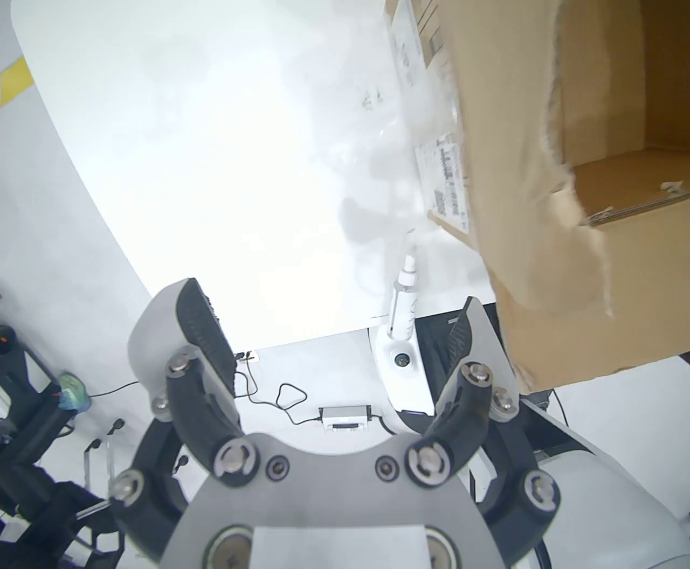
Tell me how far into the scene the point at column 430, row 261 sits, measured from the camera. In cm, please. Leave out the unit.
38.2
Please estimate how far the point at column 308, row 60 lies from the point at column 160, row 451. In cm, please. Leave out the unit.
36.8
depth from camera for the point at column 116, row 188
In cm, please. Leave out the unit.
34.5
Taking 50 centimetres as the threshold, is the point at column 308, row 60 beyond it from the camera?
no
